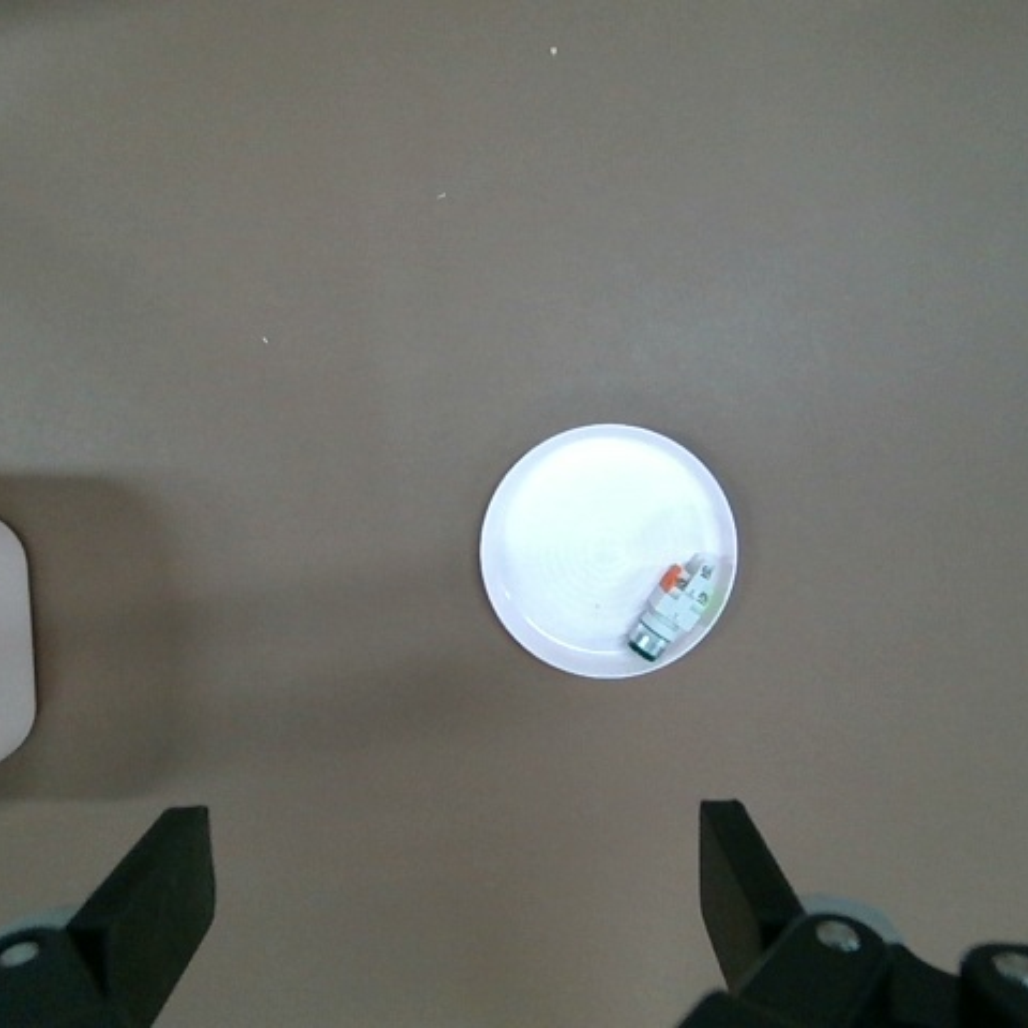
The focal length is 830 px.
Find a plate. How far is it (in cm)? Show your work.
Location: (607, 504)
Edge pixels: (519, 461), (699, 641)
Apparent size = √((699 − 519)² + (641 − 461)²) = 255 px
True size ≈ 18.3 cm
Depth = focal length × true size / apparent size = 830 × 18.3 / 255 = 59.6 cm
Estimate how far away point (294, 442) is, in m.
0.622
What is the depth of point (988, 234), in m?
0.581
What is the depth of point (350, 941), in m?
0.651
